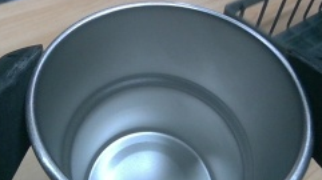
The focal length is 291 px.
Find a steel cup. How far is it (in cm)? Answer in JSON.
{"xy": [166, 113], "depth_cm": 12.9}
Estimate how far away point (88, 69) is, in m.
0.104
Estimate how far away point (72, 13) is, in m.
0.367
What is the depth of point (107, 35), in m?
0.103
